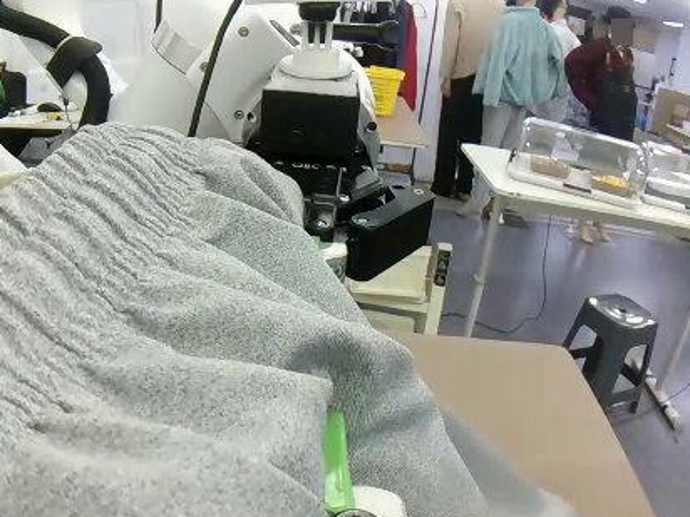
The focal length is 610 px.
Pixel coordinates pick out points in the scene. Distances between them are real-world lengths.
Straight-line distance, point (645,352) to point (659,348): 0.67 m.
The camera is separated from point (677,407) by 2.30 m.
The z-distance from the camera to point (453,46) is 4.04 m.
